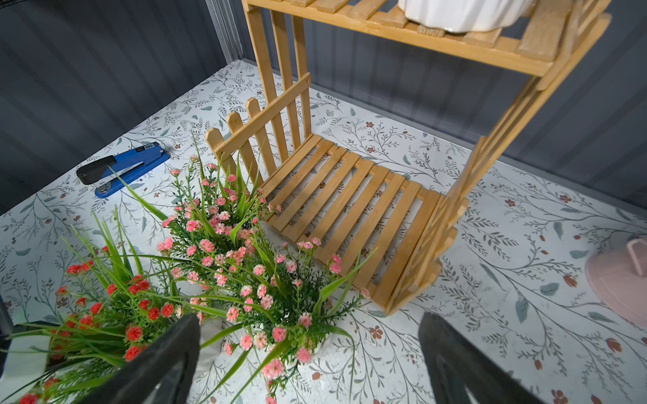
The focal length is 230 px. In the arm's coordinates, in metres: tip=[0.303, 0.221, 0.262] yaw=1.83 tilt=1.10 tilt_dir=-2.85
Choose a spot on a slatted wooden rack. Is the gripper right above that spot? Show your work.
Slatted wooden rack: pixel (567, 24)
Where the gripper would land: (326, 363)
Error right in the picture ~ 0.176 m
Error up in the picture ~ 0.171 m
Picture right, in the arm's axes = (cos(yaw), sin(yaw)) = (cos(1.83), sin(1.83)) = (-0.256, 0.967)
Picture up, in the arm's axes = (-sin(yaw), cos(yaw)) = (-0.967, -0.256)
Move = error right * picture right + error up * picture up = 0.176 * (-0.256, 0.967) + 0.171 * (-0.967, -0.256) = (-0.210, 0.126) m
Goal = tip + move = (0.303, 0.221) + (-0.210, 0.126) = (0.093, 0.347) m
Length of the move = sqrt((-0.210)**2 + 0.126**2) = 0.245 m
Lined up (within 0.02 m)? 0.245 >= 0.02, so no
